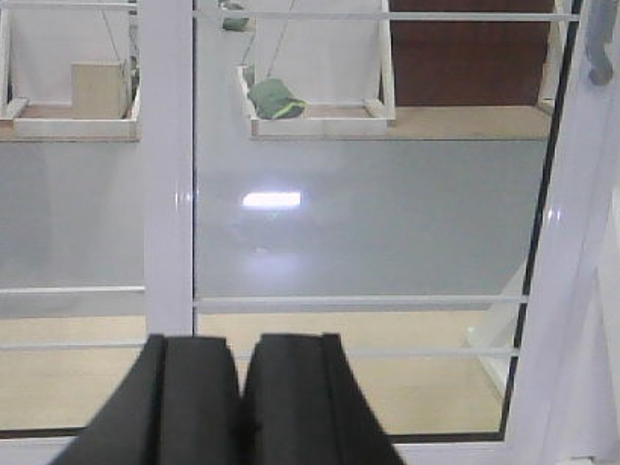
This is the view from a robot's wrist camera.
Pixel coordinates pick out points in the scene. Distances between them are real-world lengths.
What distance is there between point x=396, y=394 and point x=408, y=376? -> That's roughly 4.3 cm.
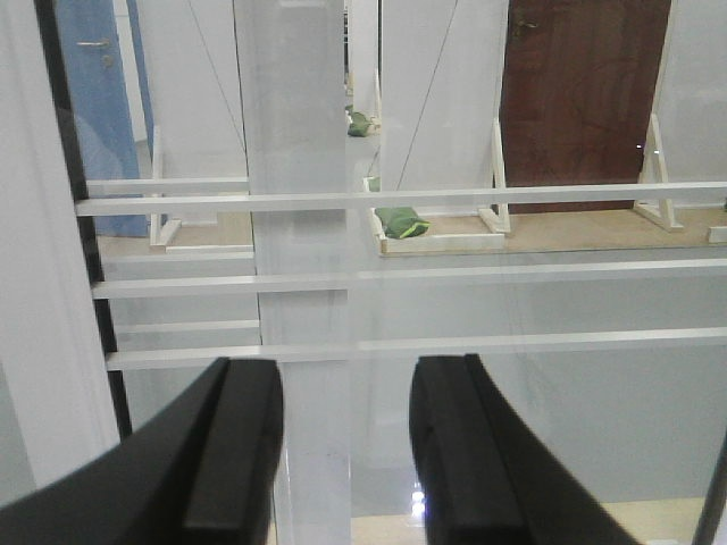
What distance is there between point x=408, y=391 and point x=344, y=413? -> That's roughly 6.3 cm.
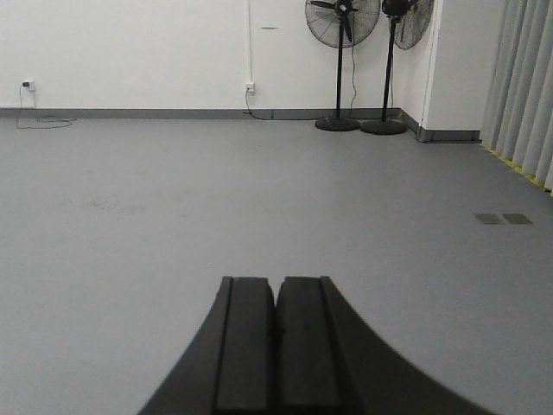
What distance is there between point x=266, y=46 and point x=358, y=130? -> That's roughly 110.5 cm.
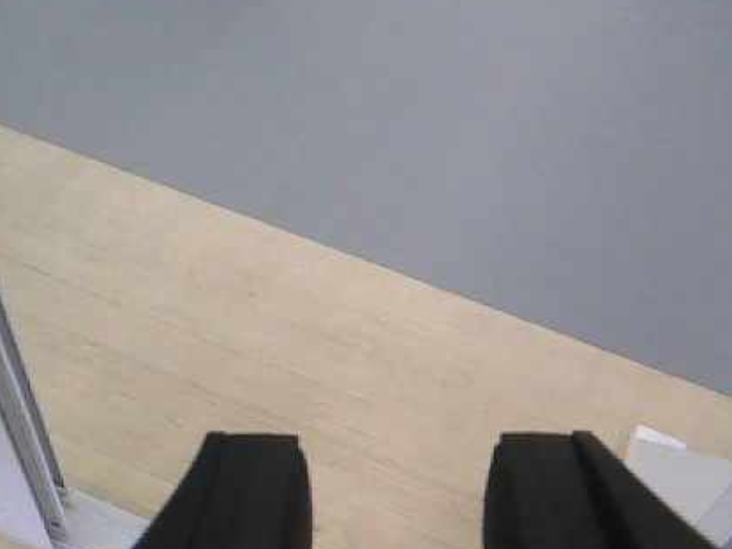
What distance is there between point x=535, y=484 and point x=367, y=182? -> That's roughly 142.1 cm.
